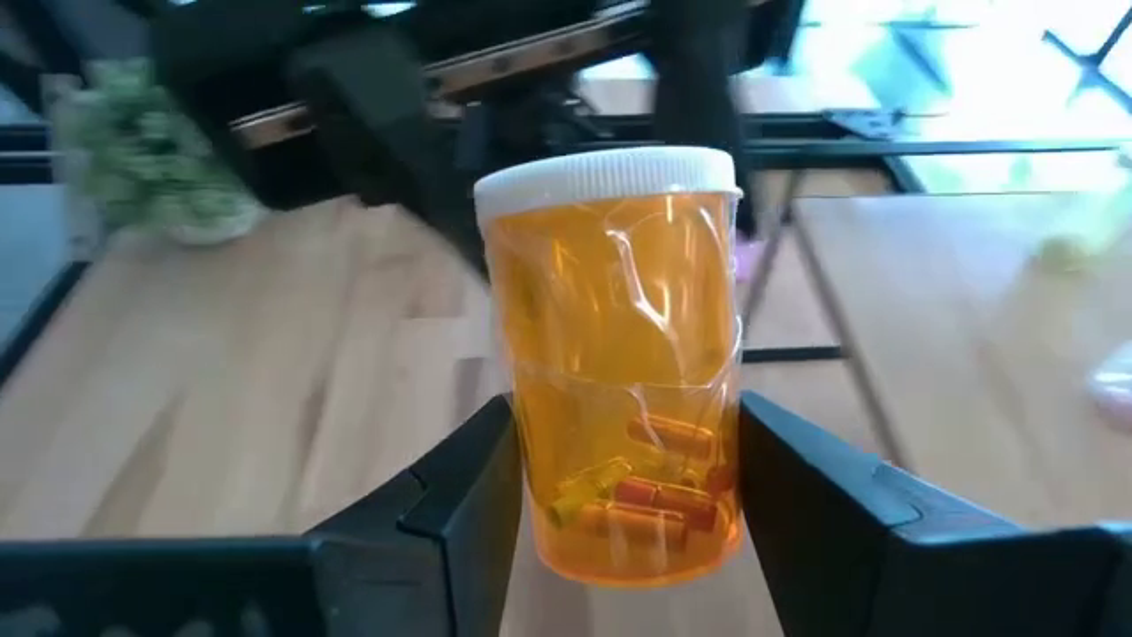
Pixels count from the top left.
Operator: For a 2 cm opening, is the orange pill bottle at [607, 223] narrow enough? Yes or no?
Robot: no
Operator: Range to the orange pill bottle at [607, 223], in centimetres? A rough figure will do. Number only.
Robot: 9
